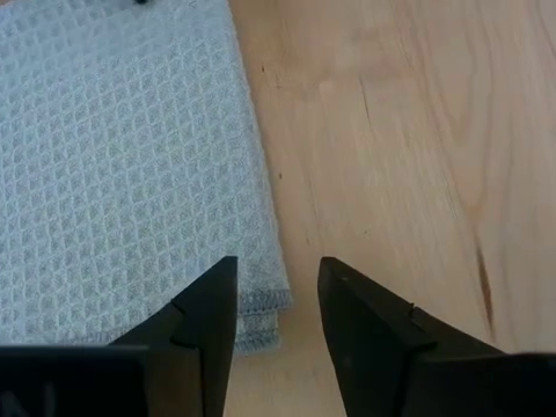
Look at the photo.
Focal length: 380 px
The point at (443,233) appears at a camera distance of 0.134 metres.
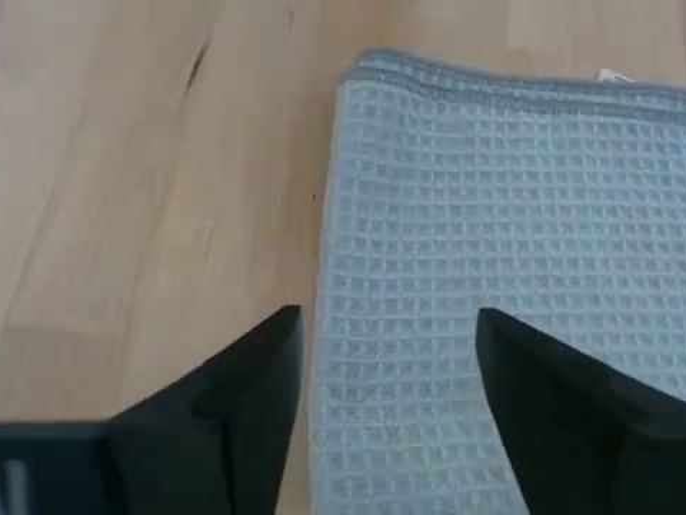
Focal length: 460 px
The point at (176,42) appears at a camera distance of 0.210 metres.
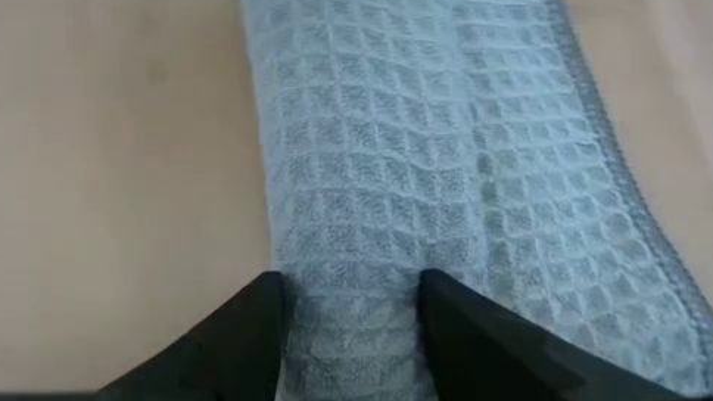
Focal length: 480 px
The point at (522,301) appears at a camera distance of 0.114 metres.
